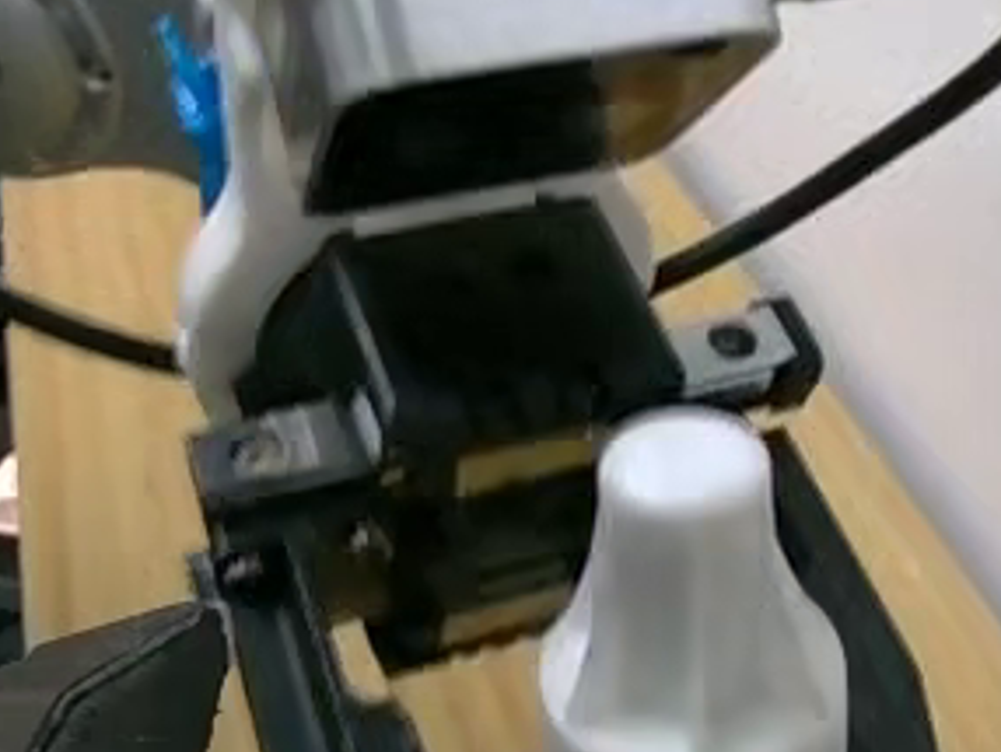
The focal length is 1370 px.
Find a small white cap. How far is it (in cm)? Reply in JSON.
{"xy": [687, 673], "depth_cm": 9.9}
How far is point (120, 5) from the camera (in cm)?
20.9
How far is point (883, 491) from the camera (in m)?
0.47
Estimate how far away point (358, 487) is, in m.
0.16
